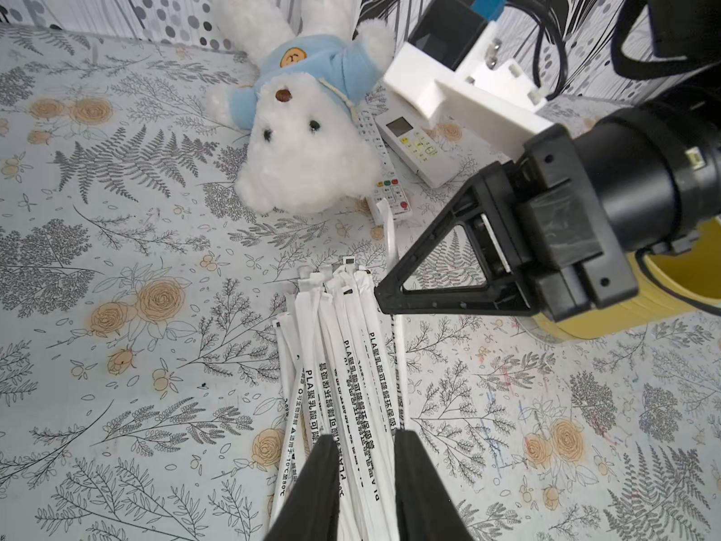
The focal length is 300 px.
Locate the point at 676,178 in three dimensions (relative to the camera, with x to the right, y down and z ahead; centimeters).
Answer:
(11.9, -3.2, 11.4)

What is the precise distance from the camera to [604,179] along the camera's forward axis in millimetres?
121

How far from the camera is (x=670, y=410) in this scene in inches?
14.07

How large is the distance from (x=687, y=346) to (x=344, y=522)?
19.26 inches

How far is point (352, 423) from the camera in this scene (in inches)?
10.42

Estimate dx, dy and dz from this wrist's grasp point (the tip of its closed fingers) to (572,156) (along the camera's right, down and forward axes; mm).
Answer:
(72, -88, 10)

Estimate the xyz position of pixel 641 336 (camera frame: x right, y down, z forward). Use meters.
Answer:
(0.366, 0.080, 0.392)

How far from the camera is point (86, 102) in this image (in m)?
0.35

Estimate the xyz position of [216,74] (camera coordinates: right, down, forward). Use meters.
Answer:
(-0.192, -0.247, 0.412)

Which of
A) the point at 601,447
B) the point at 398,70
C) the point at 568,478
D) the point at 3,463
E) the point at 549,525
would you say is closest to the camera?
the point at 398,70

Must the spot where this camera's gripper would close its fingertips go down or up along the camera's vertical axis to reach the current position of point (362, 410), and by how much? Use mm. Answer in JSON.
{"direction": "down", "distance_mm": 66}

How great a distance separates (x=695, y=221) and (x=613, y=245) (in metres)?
0.05

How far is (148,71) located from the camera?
1.278 feet

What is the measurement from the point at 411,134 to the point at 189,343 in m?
0.36

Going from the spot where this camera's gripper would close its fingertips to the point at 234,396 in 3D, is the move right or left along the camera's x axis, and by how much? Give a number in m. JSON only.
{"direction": "left", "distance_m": 0.111}

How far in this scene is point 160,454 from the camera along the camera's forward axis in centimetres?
23.9

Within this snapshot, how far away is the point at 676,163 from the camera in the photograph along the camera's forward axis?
0.11 meters

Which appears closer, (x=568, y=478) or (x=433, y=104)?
(x=433, y=104)

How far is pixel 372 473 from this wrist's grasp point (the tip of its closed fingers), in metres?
0.19

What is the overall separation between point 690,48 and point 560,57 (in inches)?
22.98

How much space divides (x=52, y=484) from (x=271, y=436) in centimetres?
15.1

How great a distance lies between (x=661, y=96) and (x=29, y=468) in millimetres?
428

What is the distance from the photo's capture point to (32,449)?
0.738 feet

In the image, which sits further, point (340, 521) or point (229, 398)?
point (229, 398)

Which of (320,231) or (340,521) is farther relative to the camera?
(320,231)

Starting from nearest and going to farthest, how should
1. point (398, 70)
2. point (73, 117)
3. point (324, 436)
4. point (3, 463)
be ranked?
point (324, 436)
point (398, 70)
point (3, 463)
point (73, 117)

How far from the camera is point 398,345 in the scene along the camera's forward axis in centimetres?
30.7
